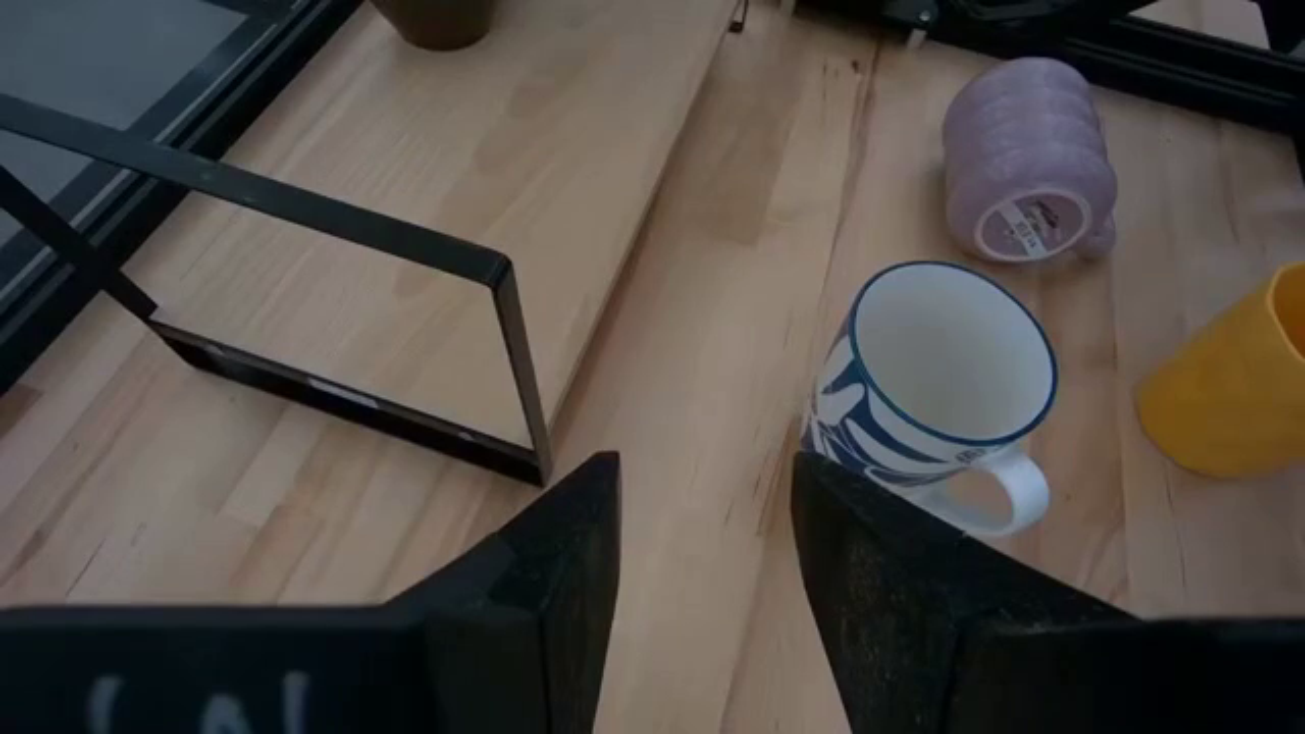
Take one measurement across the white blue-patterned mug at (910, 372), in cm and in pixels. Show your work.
Real span ≈ 7.9 cm
Edges: (838, 336), (1028, 431)
Span in the image = sqrt((1028 - 838)^2 + (431 - 336)^2) = 212 px
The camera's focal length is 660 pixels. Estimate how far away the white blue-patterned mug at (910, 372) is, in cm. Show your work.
Depth = focal length * real span / span in the image = 660 * 7.9 / 212 = 24.6 cm
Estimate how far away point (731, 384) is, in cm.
36.9
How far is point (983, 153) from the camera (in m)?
0.39
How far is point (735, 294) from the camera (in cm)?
39.9
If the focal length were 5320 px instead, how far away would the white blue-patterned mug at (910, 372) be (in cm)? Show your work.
Depth = focal length * real span / span in the image = 5320 * 7.9 / 212 = 198.2 cm
